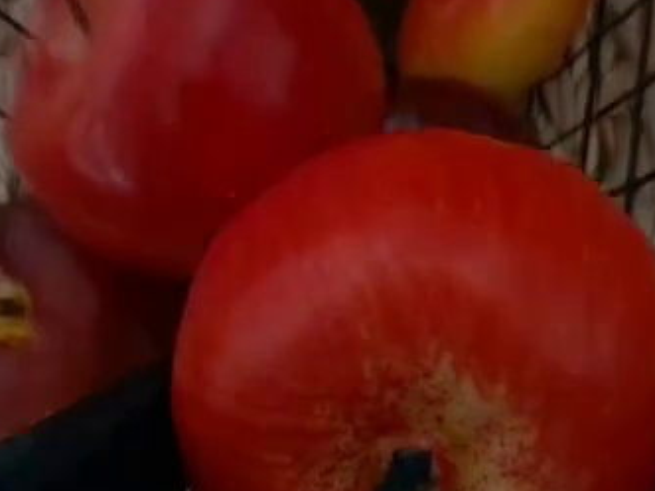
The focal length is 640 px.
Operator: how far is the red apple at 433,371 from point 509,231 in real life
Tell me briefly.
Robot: The vector from point 509,231 to the red apple at 433,371 has a length of 0.018 meters.
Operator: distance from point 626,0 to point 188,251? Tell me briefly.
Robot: Straight-line distance, point 626,0 to point 188,251: 0.207 meters.
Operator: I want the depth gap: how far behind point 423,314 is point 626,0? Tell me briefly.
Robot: Relative to point 423,314, point 626,0 is further back by 0.174 meters.
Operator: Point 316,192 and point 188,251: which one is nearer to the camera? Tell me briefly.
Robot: Of point 316,192 and point 188,251, the one in front from the camera's view is point 316,192.
